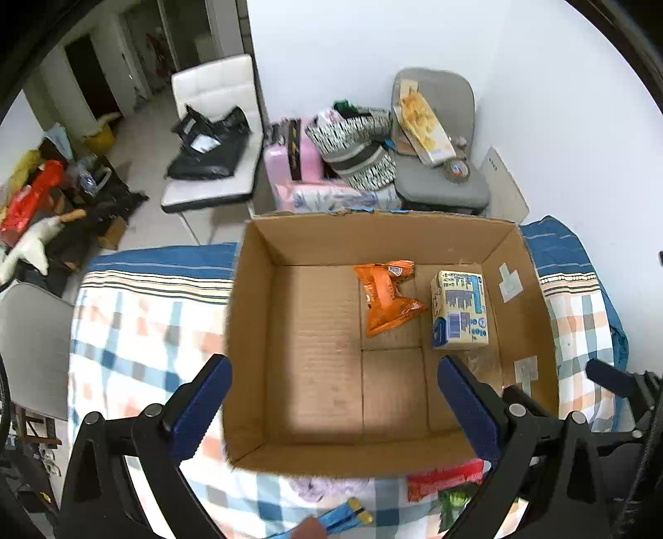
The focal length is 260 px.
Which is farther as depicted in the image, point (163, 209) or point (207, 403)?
point (163, 209)

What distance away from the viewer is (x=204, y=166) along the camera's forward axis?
86.6 centimetres

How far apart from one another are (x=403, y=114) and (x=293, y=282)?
0.90 m

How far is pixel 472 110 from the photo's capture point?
0.84 metres

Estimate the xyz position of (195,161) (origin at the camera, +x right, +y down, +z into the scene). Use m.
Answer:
(-0.584, -0.503, 0.871)

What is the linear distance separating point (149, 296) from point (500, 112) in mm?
1277

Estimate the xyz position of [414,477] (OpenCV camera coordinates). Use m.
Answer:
(0.099, 0.240, 0.234)

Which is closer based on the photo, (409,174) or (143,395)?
(143,395)

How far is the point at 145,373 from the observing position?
0.29 metres

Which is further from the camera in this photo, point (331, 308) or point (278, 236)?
point (331, 308)

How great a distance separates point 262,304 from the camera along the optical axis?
30.6 centimetres

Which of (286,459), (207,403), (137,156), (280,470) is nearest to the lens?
(207,403)

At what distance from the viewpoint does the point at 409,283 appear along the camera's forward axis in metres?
0.35

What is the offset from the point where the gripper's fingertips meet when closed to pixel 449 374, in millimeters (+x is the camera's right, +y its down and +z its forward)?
(50, 5, -33)

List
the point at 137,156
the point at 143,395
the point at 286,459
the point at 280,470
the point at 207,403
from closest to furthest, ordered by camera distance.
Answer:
1. the point at 207,403
2. the point at 280,470
3. the point at 286,459
4. the point at 143,395
5. the point at 137,156

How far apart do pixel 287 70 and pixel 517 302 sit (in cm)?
114.7

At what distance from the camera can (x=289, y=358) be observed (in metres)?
0.31

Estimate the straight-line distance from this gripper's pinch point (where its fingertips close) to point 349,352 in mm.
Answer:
190

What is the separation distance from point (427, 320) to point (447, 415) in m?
0.13

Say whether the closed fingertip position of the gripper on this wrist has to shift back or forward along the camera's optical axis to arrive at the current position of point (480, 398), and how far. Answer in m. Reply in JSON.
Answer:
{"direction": "back", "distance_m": 0.058}

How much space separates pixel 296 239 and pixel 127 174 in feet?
8.54

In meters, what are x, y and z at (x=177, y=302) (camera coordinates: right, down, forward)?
(-0.242, 0.032, 0.340)

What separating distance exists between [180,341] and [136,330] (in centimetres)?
9.8

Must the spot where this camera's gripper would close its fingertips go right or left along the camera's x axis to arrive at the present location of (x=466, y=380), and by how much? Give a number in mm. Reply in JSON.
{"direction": "right", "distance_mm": 52}

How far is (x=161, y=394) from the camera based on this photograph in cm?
27.9

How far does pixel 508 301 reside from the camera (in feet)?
0.95

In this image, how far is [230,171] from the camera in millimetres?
890
